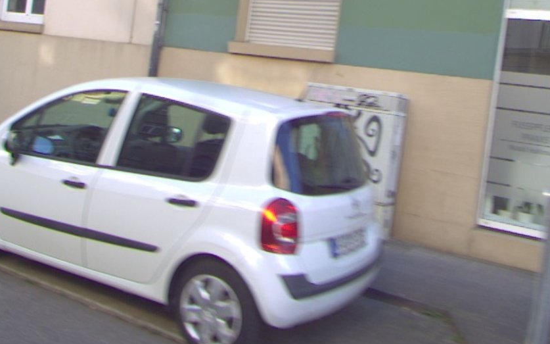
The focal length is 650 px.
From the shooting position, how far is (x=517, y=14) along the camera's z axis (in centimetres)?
685

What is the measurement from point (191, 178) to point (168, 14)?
18.1 ft

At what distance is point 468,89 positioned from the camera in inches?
273

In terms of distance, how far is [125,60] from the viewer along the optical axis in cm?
955

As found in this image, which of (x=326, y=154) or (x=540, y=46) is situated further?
(x=540, y=46)

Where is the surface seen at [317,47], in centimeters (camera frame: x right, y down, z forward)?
(54, -153, 815)

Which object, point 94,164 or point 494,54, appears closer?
point 94,164

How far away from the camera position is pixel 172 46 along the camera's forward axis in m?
9.10

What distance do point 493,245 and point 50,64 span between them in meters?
7.32

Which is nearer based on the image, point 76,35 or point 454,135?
point 454,135

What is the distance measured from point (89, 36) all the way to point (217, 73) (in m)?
2.65

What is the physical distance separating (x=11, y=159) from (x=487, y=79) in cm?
476

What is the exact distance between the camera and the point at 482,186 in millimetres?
7060

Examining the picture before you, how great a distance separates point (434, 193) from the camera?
23.5 ft

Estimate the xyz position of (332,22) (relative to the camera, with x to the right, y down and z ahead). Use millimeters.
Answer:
(722, -1817, 8010)

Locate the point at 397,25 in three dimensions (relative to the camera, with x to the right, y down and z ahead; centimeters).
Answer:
(141, -163, 736)

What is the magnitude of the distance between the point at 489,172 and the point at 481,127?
51cm

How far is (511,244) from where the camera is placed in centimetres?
680

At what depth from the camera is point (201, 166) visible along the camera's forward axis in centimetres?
410

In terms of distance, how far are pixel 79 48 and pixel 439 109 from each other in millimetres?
5851

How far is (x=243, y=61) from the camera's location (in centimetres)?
846

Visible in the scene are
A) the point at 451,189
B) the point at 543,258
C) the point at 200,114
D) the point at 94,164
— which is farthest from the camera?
the point at 451,189

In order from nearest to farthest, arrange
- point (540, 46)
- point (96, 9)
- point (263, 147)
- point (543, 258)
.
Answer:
point (263, 147) < point (543, 258) < point (96, 9) < point (540, 46)
